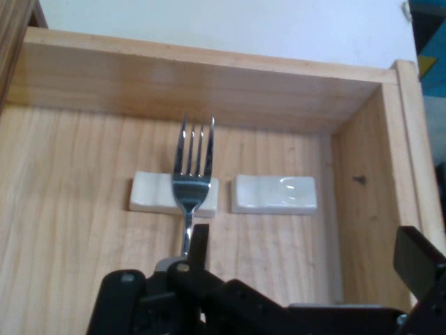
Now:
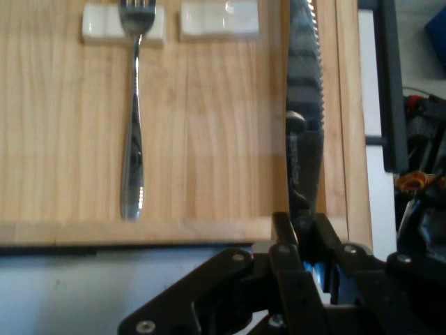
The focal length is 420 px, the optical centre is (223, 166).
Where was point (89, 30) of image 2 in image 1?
[138, 198]
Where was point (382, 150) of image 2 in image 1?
out of view
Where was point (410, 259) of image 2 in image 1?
out of view
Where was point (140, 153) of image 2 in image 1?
out of view
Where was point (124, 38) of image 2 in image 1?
[175, 208]
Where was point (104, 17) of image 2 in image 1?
[155, 186]
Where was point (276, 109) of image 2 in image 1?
[334, 291]
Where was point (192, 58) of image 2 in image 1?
[243, 230]
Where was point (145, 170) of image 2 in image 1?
out of view
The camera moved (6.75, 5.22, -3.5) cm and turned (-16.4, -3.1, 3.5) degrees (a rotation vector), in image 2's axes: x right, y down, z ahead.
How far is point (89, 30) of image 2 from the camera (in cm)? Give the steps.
Same point in image 1: (138, 198)
Lens distortion: small
Corrected for the turn = (138, 198) rotated by (16.4, 3.1, -3.5) degrees = (159, 81)
Shift in x = 159 - 89 = 70 px
Pixels from centre = 159 - 223 = -64 px
Depth = (focal length · move right - pixels from centre · move ahead) / shift = (420 · 6.75 - (-64) · (-3.5)) / 70 = (2835 - 224) / 70 = 2611 / 70 = 37.3 cm
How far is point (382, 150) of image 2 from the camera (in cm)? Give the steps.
Same point in image 1: out of view, so can't triangulate
Depth ≈ 37.7 cm
